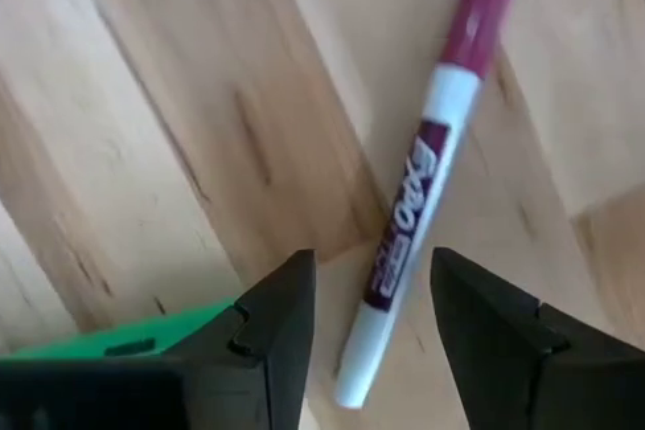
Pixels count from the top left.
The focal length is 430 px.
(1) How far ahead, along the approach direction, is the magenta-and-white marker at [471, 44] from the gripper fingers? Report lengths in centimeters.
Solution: Around 1.4 cm
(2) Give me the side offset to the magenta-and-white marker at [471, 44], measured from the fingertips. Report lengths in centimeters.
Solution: 2.2 cm to the right
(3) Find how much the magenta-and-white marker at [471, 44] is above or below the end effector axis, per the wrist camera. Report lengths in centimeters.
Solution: 5.3 cm up
